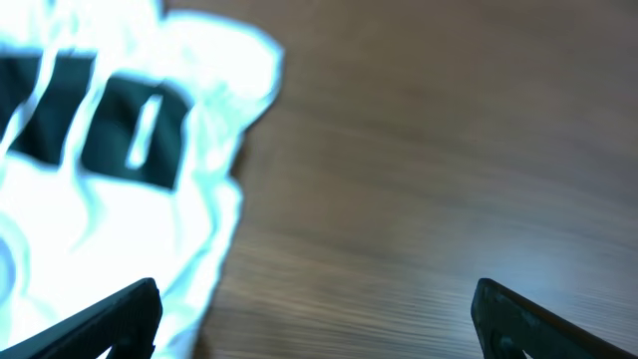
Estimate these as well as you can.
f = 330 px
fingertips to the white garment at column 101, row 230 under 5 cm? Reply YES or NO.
NO
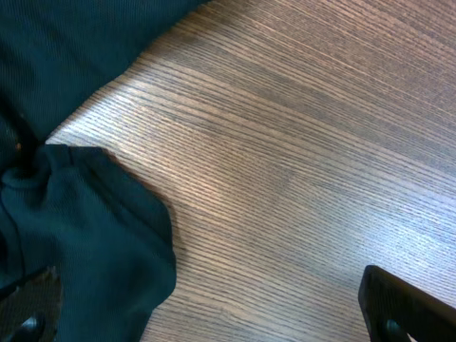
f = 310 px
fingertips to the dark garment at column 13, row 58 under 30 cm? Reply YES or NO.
YES
